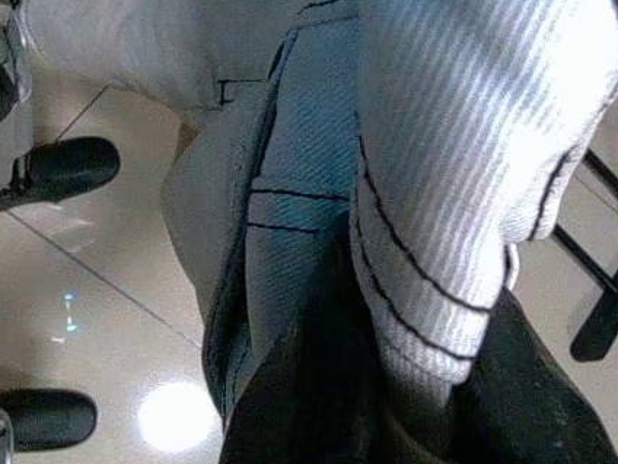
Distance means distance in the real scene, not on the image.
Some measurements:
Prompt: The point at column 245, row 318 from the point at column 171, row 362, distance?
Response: 64.5cm

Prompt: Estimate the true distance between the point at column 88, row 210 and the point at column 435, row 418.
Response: 71.7cm

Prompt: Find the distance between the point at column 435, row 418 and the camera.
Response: 6.1cm

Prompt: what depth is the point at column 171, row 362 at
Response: 72.0cm

